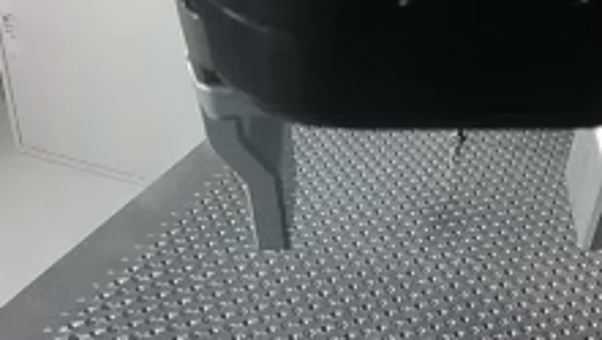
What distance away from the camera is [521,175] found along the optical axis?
87.8 centimetres

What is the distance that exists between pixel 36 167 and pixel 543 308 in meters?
1.851

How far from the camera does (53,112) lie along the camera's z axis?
2.206 metres

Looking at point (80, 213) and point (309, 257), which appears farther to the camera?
point (80, 213)

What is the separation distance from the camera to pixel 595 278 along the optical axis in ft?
2.384

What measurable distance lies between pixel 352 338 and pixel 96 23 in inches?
60.01

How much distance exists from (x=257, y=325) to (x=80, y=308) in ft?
0.465

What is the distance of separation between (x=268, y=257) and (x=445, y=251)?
164 mm

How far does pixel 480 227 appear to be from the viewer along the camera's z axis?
79.4 centimetres

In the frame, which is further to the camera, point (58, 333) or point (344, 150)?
point (344, 150)

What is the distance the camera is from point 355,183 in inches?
33.70

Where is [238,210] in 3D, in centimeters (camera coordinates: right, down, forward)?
(-6.0, 3.9, 80.2)

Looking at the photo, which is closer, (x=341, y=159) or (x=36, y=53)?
(x=341, y=159)

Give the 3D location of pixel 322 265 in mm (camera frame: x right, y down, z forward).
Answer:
(19, 85, 733)

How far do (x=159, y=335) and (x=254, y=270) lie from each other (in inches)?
4.30

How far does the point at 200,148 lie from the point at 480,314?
14.56 inches

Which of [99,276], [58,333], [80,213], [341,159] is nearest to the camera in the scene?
[58,333]

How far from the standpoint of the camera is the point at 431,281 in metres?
0.716

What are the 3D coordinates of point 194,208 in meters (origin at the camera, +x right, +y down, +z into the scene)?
(-0.102, 0.037, 0.807)

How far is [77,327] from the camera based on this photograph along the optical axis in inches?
25.90

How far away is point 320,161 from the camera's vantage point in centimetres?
89.0

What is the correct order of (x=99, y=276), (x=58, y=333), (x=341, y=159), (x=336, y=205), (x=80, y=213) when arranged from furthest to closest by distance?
(x=80, y=213) → (x=341, y=159) → (x=336, y=205) → (x=99, y=276) → (x=58, y=333)

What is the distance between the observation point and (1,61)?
218.5 centimetres
